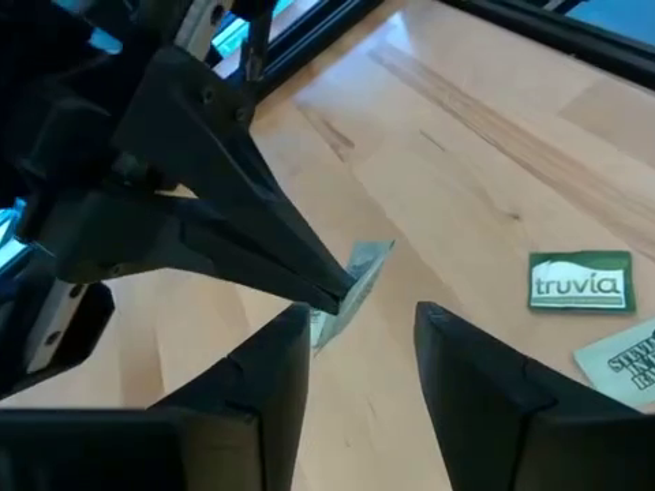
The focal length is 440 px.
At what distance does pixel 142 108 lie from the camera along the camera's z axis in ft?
0.380

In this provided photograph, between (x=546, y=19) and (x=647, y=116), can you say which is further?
(x=546, y=19)

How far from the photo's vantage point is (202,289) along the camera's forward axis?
0.418 meters

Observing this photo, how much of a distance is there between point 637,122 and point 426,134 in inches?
5.87

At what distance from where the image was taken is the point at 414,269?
313 millimetres

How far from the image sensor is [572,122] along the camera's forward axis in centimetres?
31.2

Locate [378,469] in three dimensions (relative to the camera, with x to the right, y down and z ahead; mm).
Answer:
(29, 130, 253)

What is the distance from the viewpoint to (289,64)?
1.760 feet

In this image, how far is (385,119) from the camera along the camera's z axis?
41.6 centimetres

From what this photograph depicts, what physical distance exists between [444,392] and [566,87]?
31.9 cm

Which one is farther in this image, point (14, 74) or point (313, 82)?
point (313, 82)

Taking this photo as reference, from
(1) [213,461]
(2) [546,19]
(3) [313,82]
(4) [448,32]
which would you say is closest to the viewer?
(1) [213,461]

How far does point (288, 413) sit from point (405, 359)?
22.0cm

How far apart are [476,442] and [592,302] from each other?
201mm

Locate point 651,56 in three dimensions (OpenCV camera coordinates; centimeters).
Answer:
(22.3, -13.0, 30.4)

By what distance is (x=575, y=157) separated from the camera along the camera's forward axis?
11.68 inches

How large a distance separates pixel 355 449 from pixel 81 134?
0.747 ft

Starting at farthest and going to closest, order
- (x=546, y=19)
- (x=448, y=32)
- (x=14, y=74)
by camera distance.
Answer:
(x=448, y=32)
(x=546, y=19)
(x=14, y=74)

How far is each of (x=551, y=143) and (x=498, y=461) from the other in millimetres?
292

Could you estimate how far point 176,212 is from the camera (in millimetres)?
133

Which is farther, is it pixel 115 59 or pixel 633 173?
pixel 633 173

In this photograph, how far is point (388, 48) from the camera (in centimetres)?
47.5

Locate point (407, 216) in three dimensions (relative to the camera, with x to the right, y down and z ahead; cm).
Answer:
(6.1, -2.3, 34.1)
